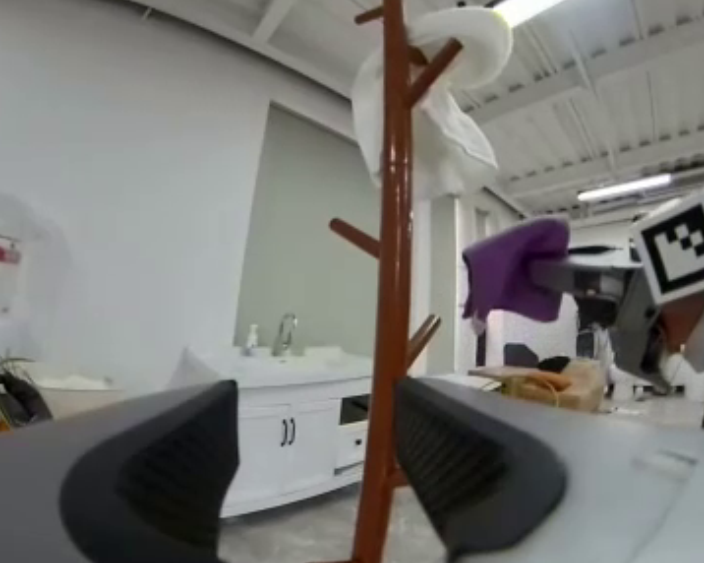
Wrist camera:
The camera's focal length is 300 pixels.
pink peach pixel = Pink peach not visible.
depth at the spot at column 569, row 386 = 2.47 metres.
